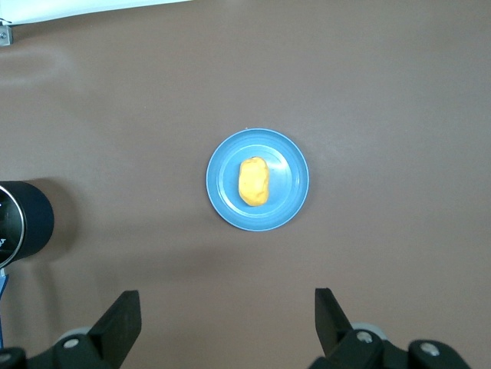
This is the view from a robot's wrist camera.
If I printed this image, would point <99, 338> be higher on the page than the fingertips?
No

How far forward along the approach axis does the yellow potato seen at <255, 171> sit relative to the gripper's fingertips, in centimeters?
38.6 centimeters

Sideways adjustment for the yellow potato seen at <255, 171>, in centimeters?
Right by 2.8 centimeters

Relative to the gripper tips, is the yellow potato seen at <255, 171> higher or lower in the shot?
Higher

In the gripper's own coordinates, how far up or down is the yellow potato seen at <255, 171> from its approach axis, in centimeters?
Up by 4.2 centimeters

